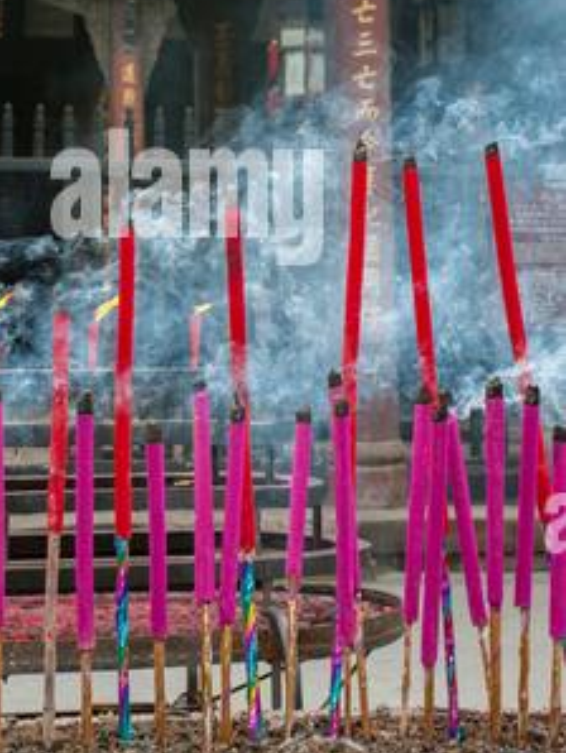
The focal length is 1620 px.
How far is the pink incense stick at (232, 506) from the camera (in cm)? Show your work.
Endpoints: (238, 409), (225, 626)
True span: about 37.0 cm
Span in pixels = sqrt((238 - 225)^2 + (626 - 409)^2) = 217 px
Distance from the camera = focal length * true span / span in pixels = 1620 * 37.0 / 217 = 276.2 cm
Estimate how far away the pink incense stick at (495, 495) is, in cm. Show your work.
Endpoints: (495, 380), (494, 610)
True span: about 39.8 cm
Span in pixels = sqrt((495 - 494)^2 + (610 - 380)^2) = 230 px
Distance from the camera = focal length * true span / span in pixels = 1620 * 39.8 / 230 = 280.3 cm
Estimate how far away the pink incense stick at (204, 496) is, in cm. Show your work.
Endpoints: (203, 385), (204, 606)
True span: about 37.3 cm
Span in pixels = sqrt((204 - 203)^2 + (606 - 385)^2) = 221 px
Distance from the camera = focal length * true span / span in pixels = 1620 * 37.3 / 221 = 273.4 cm
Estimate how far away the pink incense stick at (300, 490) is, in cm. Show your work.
Endpoints: (304, 411), (292, 589)
True span: about 30.7 cm
Span in pixels = sqrt((304 - 292)^2 + (589 - 411)^2) = 178 px
Distance from the camera = focal length * true span / span in pixels = 1620 * 30.7 / 178 = 279.4 cm
